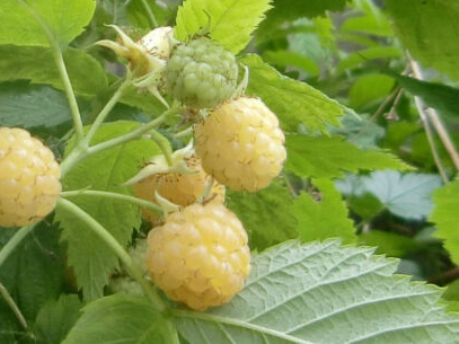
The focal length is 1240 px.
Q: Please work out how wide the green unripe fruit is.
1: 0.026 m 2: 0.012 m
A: 2: 0.012 m
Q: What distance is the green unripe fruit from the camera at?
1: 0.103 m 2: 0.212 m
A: 2: 0.212 m
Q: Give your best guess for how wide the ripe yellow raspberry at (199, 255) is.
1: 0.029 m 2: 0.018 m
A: 2: 0.018 m
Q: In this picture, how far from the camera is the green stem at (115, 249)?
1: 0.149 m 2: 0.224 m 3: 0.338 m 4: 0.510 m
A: 2: 0.224 m
